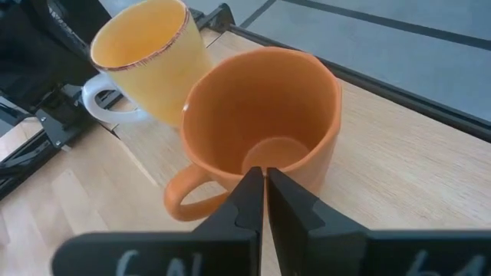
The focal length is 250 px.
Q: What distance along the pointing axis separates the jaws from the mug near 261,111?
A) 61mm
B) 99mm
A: B
